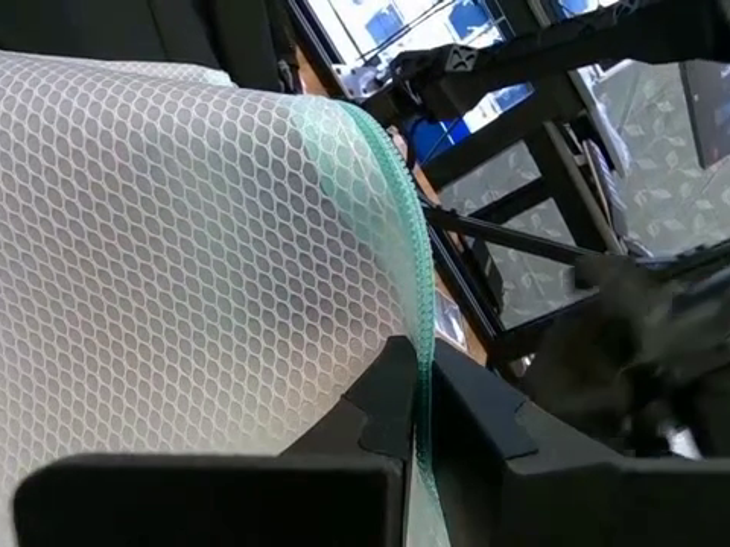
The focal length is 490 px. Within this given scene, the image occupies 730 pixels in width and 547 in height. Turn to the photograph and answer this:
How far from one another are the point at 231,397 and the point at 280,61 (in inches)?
14.41

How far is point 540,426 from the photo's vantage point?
6.6 cm

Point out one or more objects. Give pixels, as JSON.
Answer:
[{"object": "mesh", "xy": [130, 274]}]

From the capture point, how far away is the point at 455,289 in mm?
651

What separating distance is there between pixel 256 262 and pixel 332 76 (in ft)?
1.718

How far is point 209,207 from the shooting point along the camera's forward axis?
118 mm

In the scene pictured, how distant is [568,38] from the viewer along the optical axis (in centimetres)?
48.5

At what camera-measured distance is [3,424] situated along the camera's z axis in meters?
0.130

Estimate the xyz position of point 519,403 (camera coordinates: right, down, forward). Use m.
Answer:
(0.023, 0.019, 0.072)

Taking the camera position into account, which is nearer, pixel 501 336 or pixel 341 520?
pixel 341 520

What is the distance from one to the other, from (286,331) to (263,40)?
350mm

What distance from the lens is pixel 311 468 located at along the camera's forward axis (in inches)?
1.37

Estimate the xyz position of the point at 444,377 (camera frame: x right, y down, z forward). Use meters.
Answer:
(0.013, 0.017, 0.082)

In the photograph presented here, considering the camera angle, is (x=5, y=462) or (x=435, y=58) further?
(x=435, y=58)

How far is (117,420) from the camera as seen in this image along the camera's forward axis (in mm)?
127

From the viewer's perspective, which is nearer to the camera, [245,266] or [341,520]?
[341,520]

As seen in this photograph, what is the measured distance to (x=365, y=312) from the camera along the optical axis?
11.7 centimetres

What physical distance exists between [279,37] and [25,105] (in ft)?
1.135
